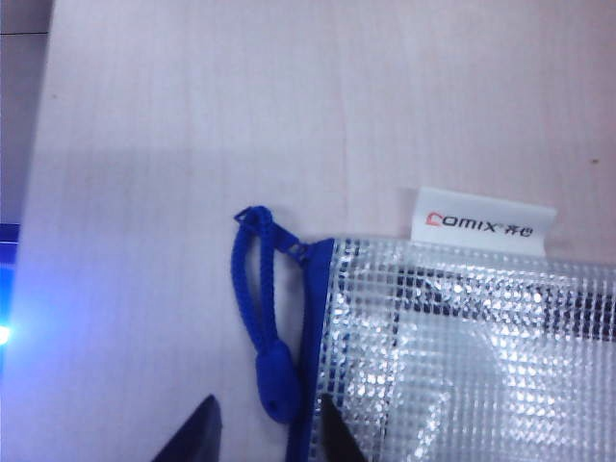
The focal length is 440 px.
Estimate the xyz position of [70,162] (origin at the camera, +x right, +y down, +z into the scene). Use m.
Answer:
(-0.082, -0.023, 0.148)

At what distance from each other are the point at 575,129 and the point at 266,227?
0.342 feet

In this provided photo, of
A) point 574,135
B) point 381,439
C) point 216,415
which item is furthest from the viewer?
point 574,135

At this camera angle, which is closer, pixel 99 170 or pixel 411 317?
pixel 411 317

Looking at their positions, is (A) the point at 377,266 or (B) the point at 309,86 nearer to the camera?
(A) the point at 377,266

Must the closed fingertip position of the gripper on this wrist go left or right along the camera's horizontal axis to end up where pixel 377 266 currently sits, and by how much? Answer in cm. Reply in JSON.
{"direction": "right", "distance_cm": 2.8}

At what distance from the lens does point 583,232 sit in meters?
0.134

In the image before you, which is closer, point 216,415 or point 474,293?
point 216,415

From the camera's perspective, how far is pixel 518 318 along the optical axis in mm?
127

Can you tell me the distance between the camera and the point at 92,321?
0.136 metres

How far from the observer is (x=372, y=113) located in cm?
14.6

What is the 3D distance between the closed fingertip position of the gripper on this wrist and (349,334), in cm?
3.4

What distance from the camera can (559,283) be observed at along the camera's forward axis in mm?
129

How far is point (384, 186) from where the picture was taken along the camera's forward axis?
5.54 inches

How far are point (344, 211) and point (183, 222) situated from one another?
0.052 metres

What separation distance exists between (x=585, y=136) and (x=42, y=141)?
0.180 meters

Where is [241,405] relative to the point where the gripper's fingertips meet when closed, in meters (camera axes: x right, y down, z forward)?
(-0.012, 0.014, 0.033)

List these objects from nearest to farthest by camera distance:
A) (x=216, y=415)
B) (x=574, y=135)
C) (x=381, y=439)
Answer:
(x=216, y=415), (x=381, y=439), (x=574, y=135)

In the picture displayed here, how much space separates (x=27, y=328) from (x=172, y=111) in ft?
0.274

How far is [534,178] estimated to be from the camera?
139mm

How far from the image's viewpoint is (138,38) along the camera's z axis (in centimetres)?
15.7

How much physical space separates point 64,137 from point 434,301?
13.3cm

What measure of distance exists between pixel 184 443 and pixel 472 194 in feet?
0.349

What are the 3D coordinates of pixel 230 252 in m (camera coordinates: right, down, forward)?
(-0.026, 0.007, 0.138)

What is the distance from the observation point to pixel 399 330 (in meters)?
0.125

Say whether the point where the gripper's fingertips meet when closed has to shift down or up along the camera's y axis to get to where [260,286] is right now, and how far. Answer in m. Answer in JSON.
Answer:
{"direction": "up", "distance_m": 0.020}

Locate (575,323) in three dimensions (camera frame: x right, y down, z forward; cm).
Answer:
(7.5, 2.7, 12.6)
